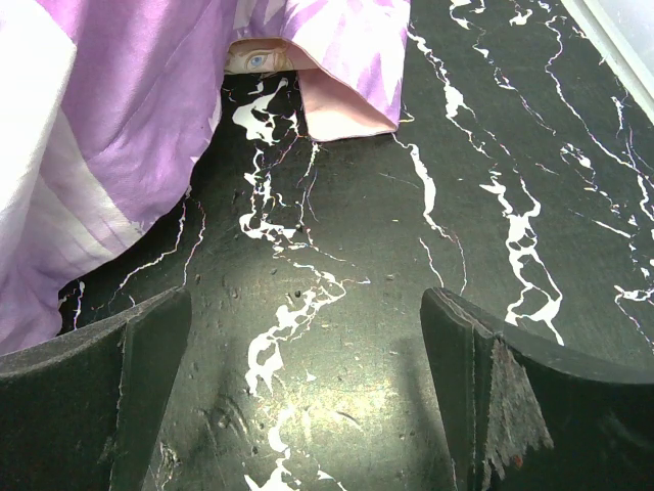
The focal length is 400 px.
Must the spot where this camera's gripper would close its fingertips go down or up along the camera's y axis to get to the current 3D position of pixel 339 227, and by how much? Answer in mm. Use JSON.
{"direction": "up", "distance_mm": 28}

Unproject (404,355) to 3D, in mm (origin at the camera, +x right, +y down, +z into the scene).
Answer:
(34, 48, 180)

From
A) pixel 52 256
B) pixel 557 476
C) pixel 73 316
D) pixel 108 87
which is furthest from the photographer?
pixel 73 316

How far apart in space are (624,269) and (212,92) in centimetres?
22.2

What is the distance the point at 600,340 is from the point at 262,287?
158 millimetres

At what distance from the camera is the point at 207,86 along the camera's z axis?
0.194 m

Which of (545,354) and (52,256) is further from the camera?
(52,256)

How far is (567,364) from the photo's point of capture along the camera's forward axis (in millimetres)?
74

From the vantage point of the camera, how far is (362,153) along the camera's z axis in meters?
0.234

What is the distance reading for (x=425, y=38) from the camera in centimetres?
28.0

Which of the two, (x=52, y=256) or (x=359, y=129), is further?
(x=359, y=129)

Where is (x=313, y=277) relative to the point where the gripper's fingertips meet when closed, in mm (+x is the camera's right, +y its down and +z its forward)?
(1, -3, 50)

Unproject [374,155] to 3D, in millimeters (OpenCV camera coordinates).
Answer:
(27, -54, 233)

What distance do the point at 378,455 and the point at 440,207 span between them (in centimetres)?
12.5

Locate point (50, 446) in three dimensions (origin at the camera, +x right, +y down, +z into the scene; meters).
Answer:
(-0.049, 0.035, 0.070)

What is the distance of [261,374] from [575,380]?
0.139 meters

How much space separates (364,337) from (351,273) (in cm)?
3.2

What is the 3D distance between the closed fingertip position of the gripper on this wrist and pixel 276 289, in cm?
5.0

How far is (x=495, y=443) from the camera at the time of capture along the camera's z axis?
0.090 m

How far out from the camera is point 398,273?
0.199 m

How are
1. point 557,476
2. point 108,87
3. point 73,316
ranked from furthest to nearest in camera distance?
point 73,316 > point 108,87 > point 557,476

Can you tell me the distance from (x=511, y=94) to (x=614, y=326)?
15.1cm

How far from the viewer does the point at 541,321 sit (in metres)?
0.185

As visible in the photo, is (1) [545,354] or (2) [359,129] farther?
(2) [359,129]

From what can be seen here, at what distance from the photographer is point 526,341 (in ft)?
0.299

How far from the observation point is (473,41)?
0.277m

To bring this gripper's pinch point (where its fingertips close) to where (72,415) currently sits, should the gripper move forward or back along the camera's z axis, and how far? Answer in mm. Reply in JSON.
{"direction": "back", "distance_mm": 73}
